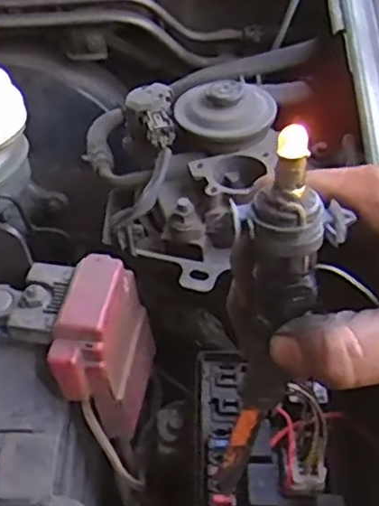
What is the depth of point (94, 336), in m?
0.372
